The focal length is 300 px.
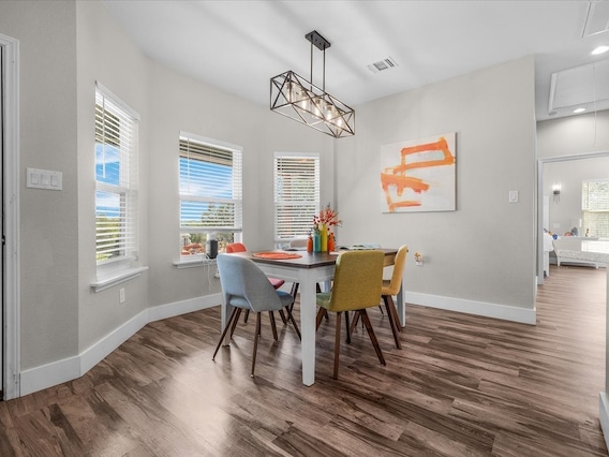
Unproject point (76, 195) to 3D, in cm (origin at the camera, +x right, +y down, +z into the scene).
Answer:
(-161, -23, 215)

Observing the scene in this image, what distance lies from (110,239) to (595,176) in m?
10.4

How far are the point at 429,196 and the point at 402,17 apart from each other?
2083 mm

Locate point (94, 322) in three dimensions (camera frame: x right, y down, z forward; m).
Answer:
(-1.62, 0.72, 2.35)

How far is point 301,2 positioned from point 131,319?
3.19m

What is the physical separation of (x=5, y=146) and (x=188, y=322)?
2174mm

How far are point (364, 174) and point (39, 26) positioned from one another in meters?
3.71

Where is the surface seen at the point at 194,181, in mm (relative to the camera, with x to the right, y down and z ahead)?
(-1373, -583, 3799)

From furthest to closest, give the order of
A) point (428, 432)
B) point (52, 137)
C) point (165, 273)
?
1. point (165, 273)
2. point (52, 137)
3. point (428, 432)

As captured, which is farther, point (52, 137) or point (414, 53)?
point (414, 53)

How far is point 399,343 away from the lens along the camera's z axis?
2595 millimetres

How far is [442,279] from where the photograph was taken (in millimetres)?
3892

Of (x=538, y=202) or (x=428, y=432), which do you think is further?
(x=538, y=202)

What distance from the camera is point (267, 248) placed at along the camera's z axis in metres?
4.55

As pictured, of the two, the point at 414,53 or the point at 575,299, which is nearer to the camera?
the point at 414,53

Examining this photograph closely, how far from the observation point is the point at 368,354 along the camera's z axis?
249 cm

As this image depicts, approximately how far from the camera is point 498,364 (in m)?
2.31

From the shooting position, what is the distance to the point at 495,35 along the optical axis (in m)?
2.96

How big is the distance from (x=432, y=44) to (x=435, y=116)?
1034 millimetres

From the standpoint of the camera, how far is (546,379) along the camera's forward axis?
2083mm

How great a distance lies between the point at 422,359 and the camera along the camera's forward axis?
93.7 inches

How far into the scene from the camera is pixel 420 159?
4.04 metres

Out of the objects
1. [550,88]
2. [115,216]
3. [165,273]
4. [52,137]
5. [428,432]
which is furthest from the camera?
[550,88]
